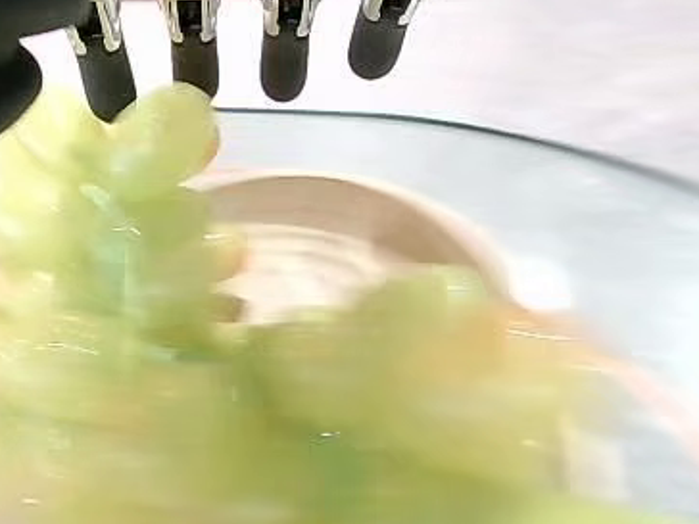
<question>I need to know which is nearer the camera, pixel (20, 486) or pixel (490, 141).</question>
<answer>Pixel (20, 486).</answer>
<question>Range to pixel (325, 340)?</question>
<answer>13.1 cm.</answer>
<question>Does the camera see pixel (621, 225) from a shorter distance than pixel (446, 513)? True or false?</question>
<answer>False.</answer>
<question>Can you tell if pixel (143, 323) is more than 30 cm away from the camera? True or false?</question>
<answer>False.</answer>
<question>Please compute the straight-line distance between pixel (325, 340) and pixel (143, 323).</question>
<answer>4.0 cm.</answer>
